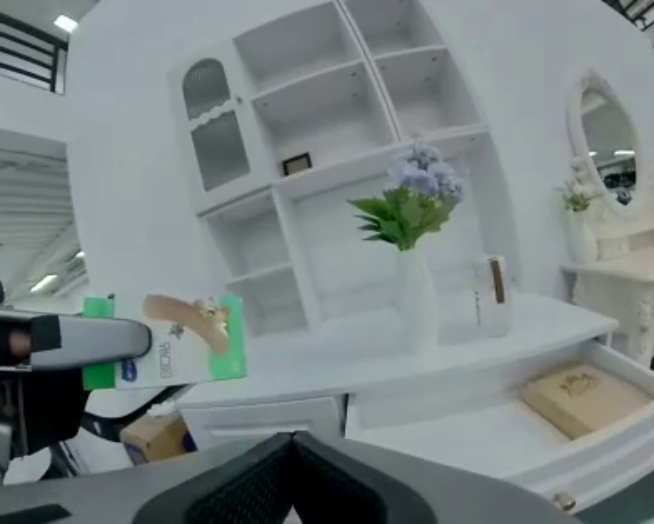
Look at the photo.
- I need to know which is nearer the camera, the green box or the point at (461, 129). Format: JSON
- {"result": "green box"}
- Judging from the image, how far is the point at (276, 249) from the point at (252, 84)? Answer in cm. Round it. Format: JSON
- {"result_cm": 67}
